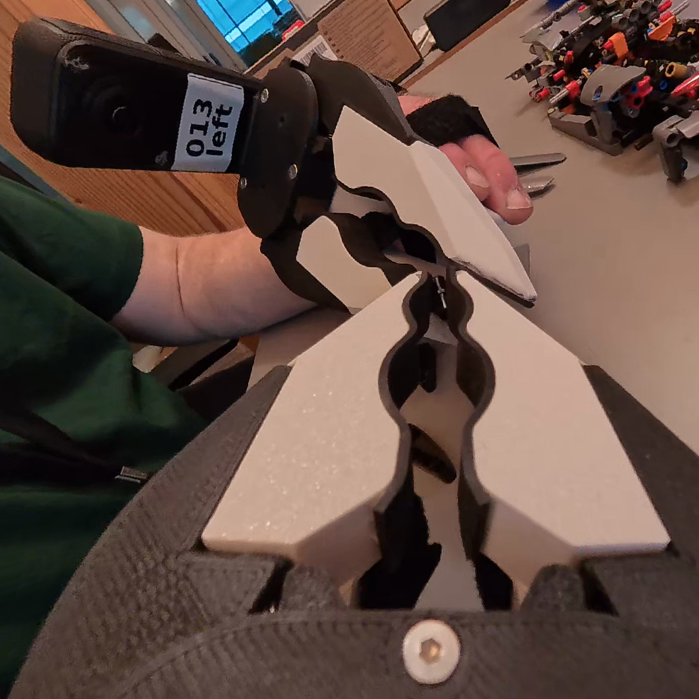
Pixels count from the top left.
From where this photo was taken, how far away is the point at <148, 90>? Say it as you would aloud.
One hundred eighty-five millimetres.

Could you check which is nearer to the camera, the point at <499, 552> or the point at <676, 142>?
The point at <499, 552>.

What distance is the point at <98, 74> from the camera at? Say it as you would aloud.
One hundred seventy-one millimetres.

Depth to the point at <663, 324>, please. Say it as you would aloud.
One hundred eighty-one millimetres.

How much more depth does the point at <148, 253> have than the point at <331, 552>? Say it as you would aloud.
Three hundred eighty-four millimetres.

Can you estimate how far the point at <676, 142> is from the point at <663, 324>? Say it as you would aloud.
One hundred one millimetres.

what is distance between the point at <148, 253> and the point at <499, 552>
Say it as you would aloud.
Four hundred forty-two millimetres.

